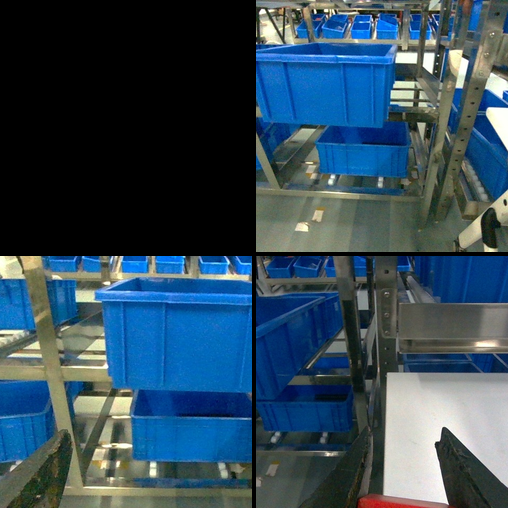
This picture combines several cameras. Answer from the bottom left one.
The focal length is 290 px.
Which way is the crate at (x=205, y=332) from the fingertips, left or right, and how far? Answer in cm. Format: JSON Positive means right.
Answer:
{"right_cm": 5.5}
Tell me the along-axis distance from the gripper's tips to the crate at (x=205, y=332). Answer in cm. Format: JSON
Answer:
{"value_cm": 37.0}
